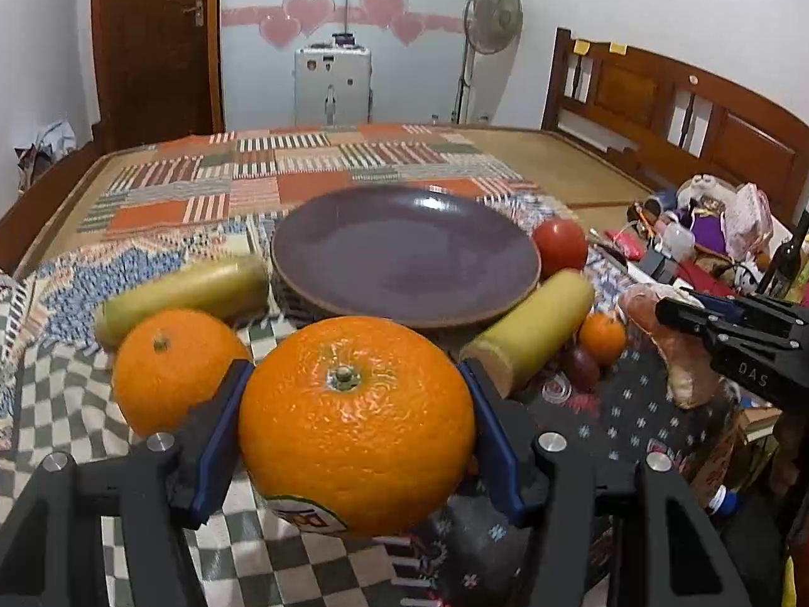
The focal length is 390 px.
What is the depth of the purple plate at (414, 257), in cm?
27.4
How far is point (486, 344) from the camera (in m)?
0.18
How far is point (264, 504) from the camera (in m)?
0.14
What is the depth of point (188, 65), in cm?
215.9
